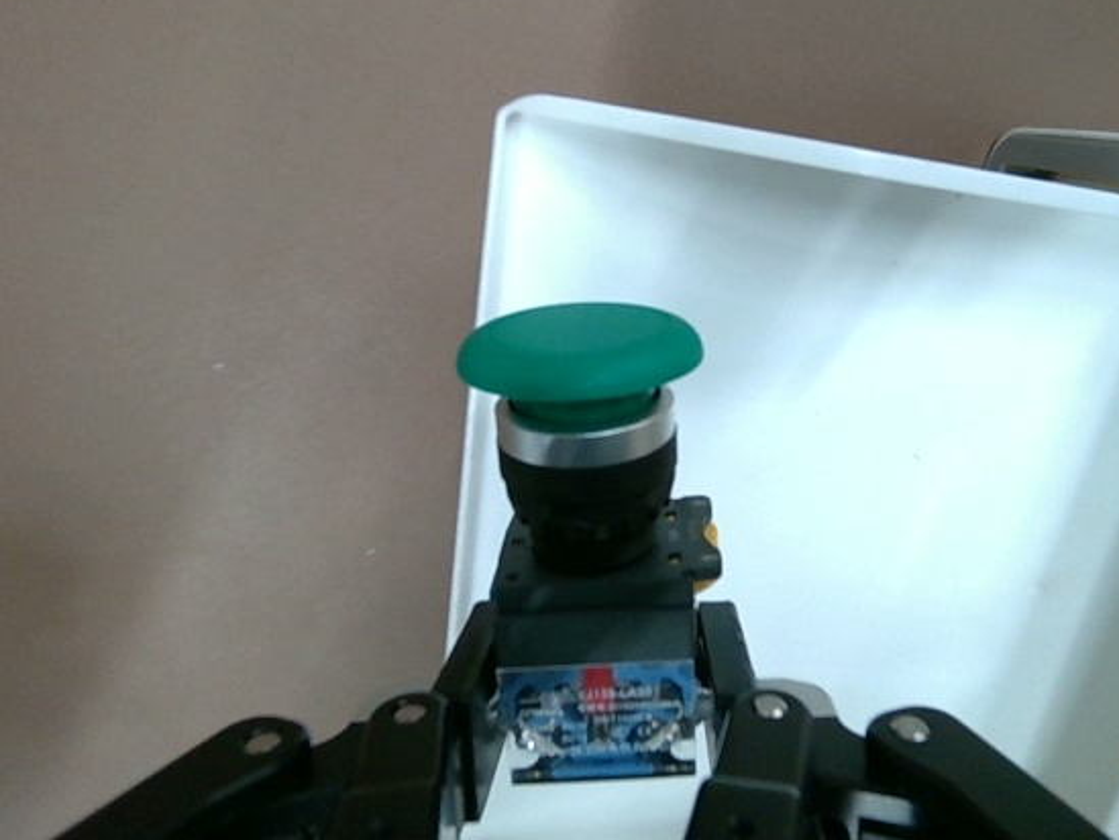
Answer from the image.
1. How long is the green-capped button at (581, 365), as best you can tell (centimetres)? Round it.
4 centimetres
